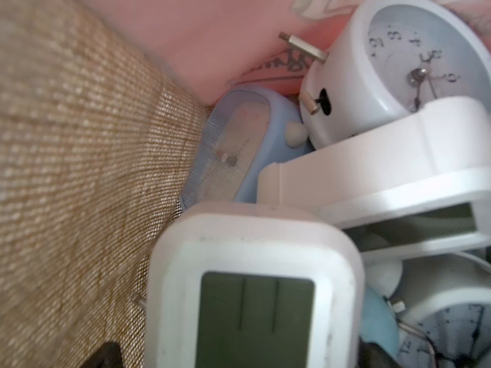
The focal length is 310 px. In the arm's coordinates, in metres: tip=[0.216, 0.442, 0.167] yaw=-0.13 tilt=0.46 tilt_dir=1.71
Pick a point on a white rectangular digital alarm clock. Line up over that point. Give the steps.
White rectangular digital alarm clock: pixel (256, 329)
Where the gripper would land: (240, 363)
Offset right in the image: about 0.007 m
Offset up in the image: about 0.019 m
Image right, in the arm's axes = (cos(yaw), sin(yaw)) = (cos(-0.13), sin(-0.13)) = (0.992, -0.130)
Image up, in the arm's axes = (-sin(yaw), cos(yaw)) = (0.130, 0.992)
Move = offset right * image right + offset up * image up = 0.007 * (0.992, -0.130) + 0.019 * (0.130, 0.992) = (0.009, 0.018) m
New position = tip + move = (0.216, 0.442) + (0.009, 0.018) = (0.225, 0.460) m
Distance to move = sqrt(0.009^2 + 0.018^2) = 0.02012 m
Already lined up (within 0.02 m)? 0.02012 >= 0.02, so no
